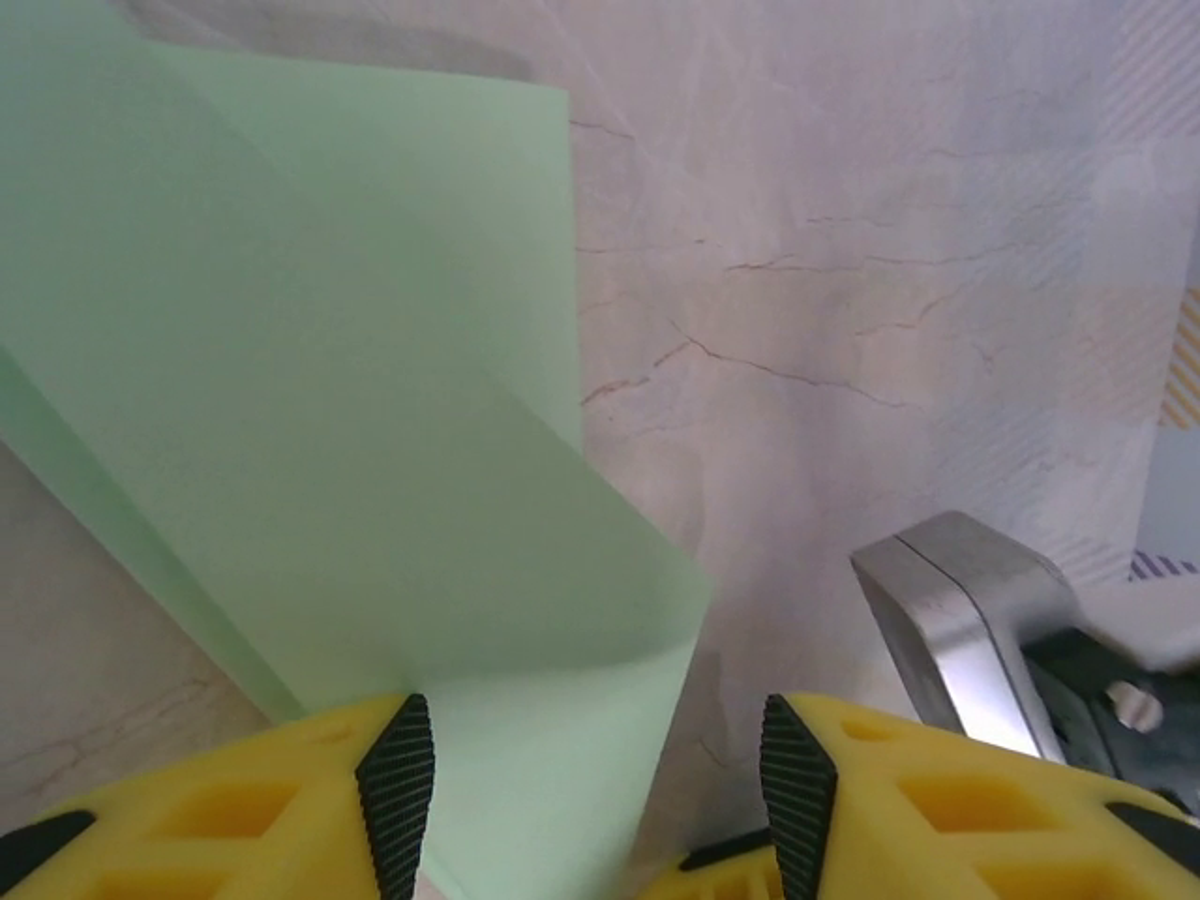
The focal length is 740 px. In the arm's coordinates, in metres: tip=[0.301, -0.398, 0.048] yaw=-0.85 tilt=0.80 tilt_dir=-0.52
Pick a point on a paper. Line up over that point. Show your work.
Paper: at (289, 430)
Going straight down, the gripper lands at: (477, 661)
Gap right in the picture: about -0.024 m
Gap up in the picture: about 0.039 m
Picture right, in the arm's axes = (cos(yaw), sin(yaw)) = (cos(-0.85), sin(-0.85)) = (0.660, -0.751)
Picture up, in the arm's axes = (-sin(yaw), cos(yaw)) = (0.751, 0.660)
Move = gap right * picture right + gap up * picture up = -0.024 * (0.660, -0.751) + 0.039 * (0.751, 0.660) = (0.013, 0.044) m
New position = tip + move = (0.301, -0.398) + (0.013, 0.044) = (0.314, -0.354) m
Length of the move = sqrt(0.013^2 + 0.044^2) = 0.046 m
Lined up already (within 0.02 m)? 0.046 >= 0.02, so no
